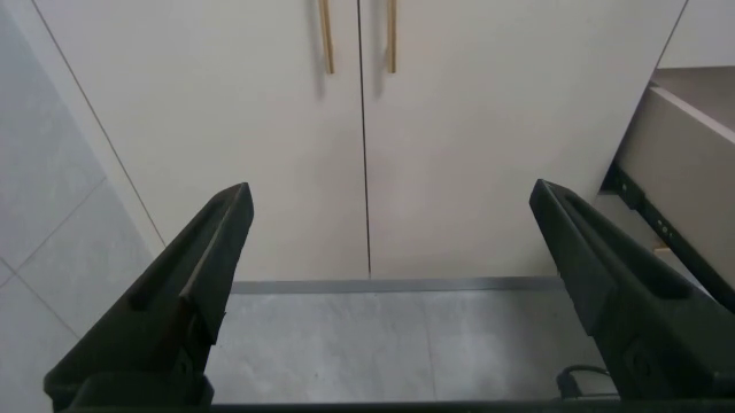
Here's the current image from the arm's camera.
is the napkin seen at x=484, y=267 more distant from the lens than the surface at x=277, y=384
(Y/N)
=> can't see any napkin
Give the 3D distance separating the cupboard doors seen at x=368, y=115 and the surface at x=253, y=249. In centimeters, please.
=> 35.0
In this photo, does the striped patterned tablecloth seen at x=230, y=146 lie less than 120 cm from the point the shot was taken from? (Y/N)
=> not in frame
